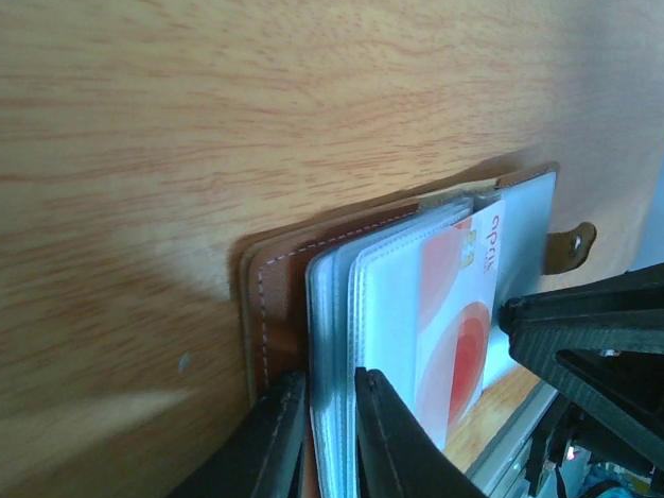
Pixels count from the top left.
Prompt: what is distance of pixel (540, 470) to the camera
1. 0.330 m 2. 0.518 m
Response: 1.

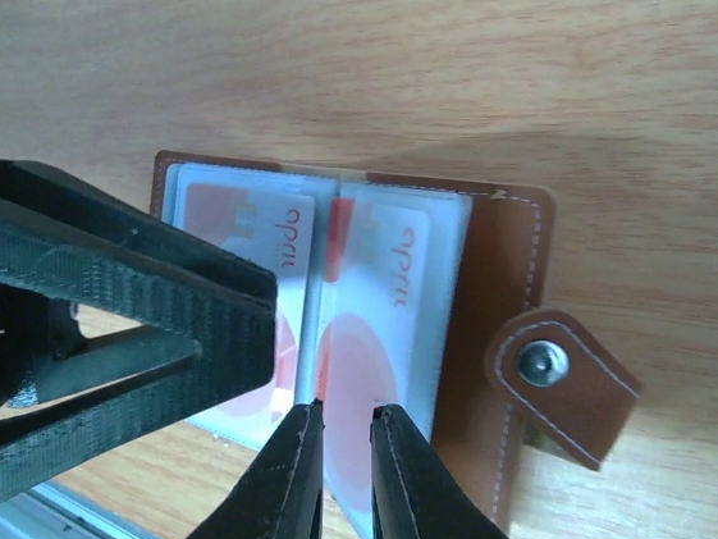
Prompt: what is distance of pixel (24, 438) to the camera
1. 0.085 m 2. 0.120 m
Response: 1.

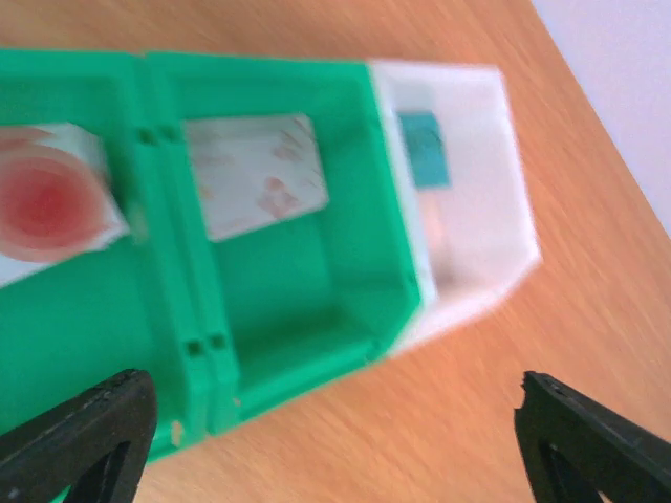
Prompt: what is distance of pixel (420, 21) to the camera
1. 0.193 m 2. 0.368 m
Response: 2.

